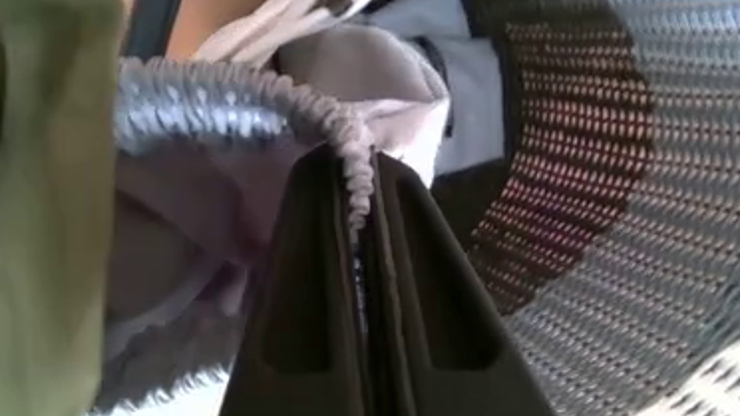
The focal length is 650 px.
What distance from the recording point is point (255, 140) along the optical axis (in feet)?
0.452

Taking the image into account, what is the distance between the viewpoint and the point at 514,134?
0.670 metres

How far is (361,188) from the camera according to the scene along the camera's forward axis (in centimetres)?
11.1

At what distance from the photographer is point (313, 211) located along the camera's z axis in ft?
0.352

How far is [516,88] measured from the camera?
660 mm

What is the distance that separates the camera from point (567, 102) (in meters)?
0.633

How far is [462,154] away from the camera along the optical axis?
64.9 cm

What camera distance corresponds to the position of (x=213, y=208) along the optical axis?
0.145 m
